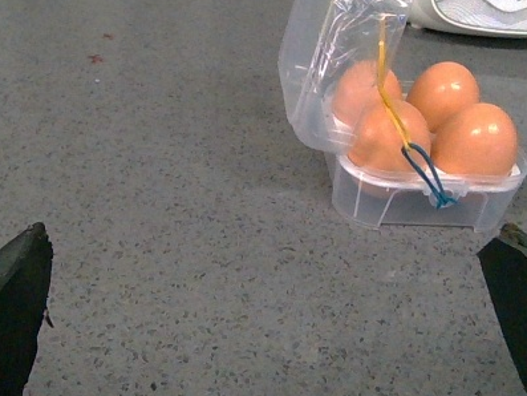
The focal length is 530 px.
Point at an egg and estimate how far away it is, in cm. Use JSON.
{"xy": [475, 142], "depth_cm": 26.0}
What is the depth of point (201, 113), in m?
0.370
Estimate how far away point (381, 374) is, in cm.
20.7
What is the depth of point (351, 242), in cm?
26.8
